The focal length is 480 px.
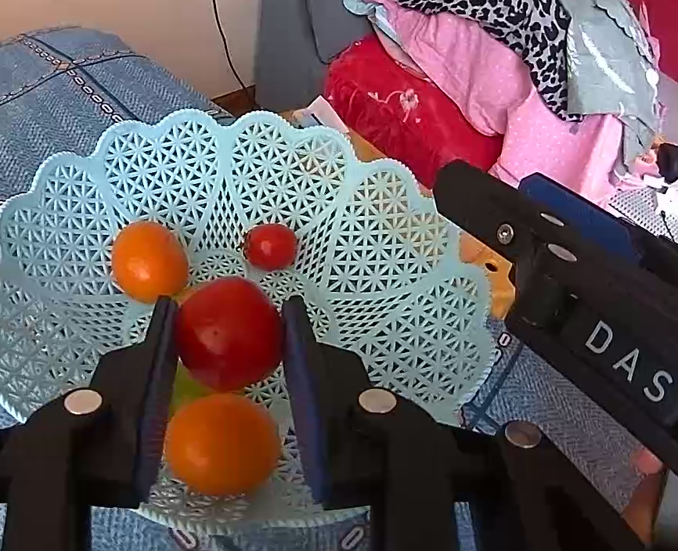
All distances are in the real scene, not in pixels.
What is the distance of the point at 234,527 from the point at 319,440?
2.70 inches

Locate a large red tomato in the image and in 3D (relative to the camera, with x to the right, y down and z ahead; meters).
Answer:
[230, 333], at (-0.025, 0.014, 0.110)

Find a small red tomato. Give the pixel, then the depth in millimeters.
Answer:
(269,246), 244 millimeters

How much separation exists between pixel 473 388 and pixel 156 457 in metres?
0.127

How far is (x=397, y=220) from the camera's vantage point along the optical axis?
0.838 ft

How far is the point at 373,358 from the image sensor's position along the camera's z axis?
228mm

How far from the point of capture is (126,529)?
162 millimetres

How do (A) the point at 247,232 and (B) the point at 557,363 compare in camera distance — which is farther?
(A) the point at 247,232

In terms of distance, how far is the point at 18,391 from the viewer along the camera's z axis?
132 millimetres

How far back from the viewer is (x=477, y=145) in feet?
3.834

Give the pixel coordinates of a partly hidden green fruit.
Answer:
(187,389)

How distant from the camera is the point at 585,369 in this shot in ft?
0.276

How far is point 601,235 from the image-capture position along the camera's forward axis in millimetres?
159

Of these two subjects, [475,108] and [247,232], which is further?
[475,108]

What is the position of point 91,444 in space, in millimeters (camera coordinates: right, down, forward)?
(-39, 30, 70)

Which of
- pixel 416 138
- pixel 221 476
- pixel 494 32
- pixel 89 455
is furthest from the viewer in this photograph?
pixel 416 138

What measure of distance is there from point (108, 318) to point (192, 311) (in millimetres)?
123

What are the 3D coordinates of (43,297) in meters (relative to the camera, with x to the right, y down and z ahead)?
(-0.126, 0.014, 0.181)

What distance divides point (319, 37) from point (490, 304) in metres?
1.338

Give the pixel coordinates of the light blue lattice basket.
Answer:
(68, 219)

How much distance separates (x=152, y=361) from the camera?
92mm
